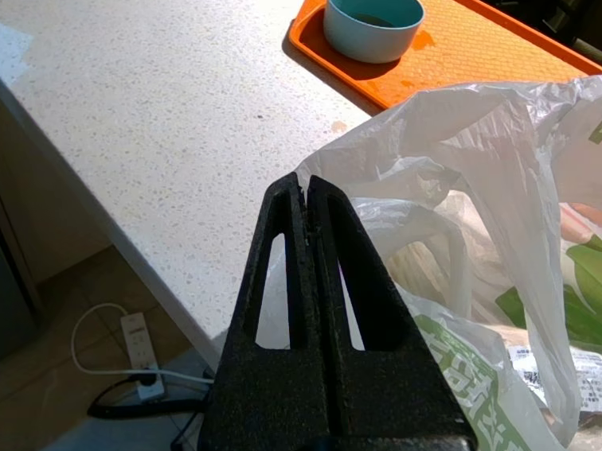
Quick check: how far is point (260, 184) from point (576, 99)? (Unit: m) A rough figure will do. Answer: Around 0.20 meters, point to point.
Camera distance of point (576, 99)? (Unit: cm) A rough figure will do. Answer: I'd say 28 centimeters.
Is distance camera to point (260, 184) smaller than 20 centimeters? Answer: No.
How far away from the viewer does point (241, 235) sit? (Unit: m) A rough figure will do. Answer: Somewhere near 0.33 meters.
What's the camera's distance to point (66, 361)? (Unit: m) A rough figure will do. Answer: Somewhere near 1.01 meters.
